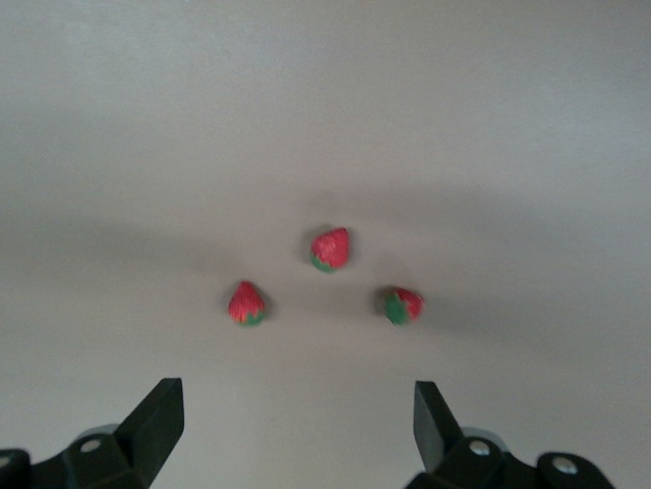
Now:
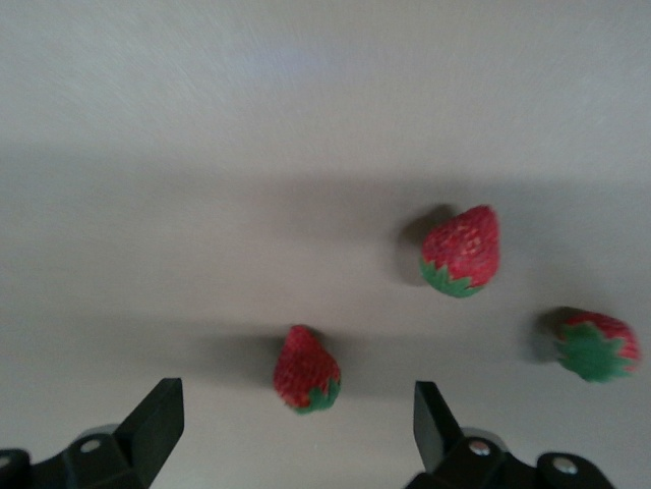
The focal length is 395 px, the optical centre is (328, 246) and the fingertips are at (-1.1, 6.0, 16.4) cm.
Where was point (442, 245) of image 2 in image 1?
[320, 246]
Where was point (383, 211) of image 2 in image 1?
[294, 223]
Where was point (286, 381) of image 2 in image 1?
[235, 309]
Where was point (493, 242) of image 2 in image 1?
[345, 247]
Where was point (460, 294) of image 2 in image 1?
[329, 273]
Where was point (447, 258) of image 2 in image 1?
[322, 253]
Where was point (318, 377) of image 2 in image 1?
[251, 308]
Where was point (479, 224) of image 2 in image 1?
[338, 237]
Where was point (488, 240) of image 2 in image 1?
[342, 246]
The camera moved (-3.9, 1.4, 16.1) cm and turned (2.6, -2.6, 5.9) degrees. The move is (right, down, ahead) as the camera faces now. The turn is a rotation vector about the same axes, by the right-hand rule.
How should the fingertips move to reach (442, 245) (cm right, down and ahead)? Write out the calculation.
In image 1: (320, 246)
Lens distortion: small
Without the rotation = (320, 246) rotated by (-2.6, 2.6, -5.9) degrees = (339, 264)
Shift in x = 339 - 442 = -103 px
Pixels from centre = 339 - 328 = 11 px
Depth = (focal length * move right - pixels from centre * move ahead) / shift = (395 * (-3.9) - 11 * 16.1) / (-103) = (-1540.5 - 177.1) / (-103) = -1717.6 / (-103) = 16.7 cm
Right of the camera = (x - centre x) * depth / focal length = (442 - 328) * 16.7 / 395 = 4.8 cm
Down from the camera = (y - centre y) * depth / focal length = (245 - 246) * 16.7 / 395 = 0.0 cm
From the fingertips = (right, down, depth) - fingertips = (4.8, 0.0, 16.7) - (-1.1, 6.0, 16.4) = (5.9, -6.0, 0.3) cm
Between the fingers? no
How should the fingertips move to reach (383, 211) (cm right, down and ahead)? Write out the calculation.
In image 1: (294, 223)
Lens distortion: small
Without the rotation = (294, 223) rotated by (-2.6, 2.6, -5.9) degrees = (311, 244)
Shift in x = 311 - 383 = -72 px
Pixels from centre = 311 - 328 = -17 px
Depth = (focal length * move right - pixels from centre * move ahead) / shift = (395 * (-3.9) - (-17) * 16.1) / (-72) = (-1540.5 - (-273.7)) / (-72) = -1266.8 / (-72) = 17.6 cm
Right of the camera = (x - centre x) * depth / focal length = (383 - 328) * 17.6 / 395 = 2.5 cm
Down from the camera = (y - centre y) * depth / focal length = (211 - 246) * 17.6 / 395 = -1.6 cm
From the fingertips = (right, down, depth) - fingertips = (2.5, -1.6, 17.6) - (-1.1, 6.0, 16.4) = (3.6, -7.6, 1.2) cm
Between the fingers? no
